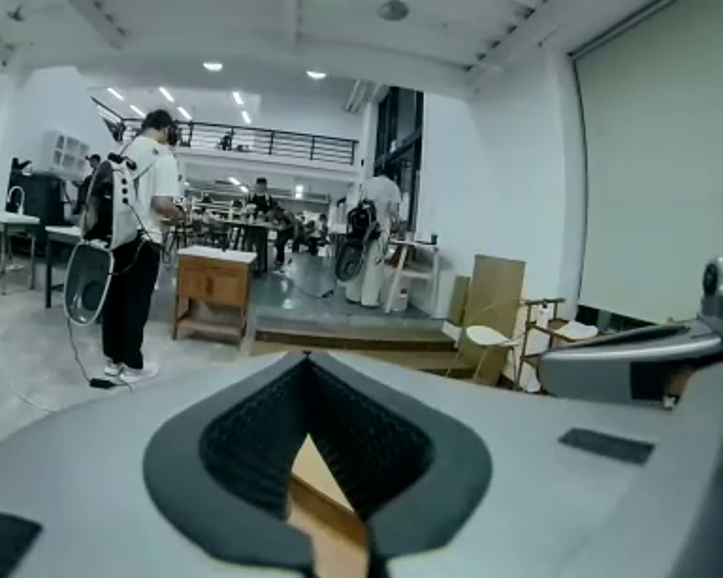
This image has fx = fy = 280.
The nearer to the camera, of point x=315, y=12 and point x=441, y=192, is point x=315, y=12.
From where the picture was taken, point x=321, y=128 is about 14.6 feet away.
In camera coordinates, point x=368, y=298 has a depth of 10.5 feet.
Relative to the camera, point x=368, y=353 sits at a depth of 8.2 feet.
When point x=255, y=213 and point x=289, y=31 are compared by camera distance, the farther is point x=255, y=213.
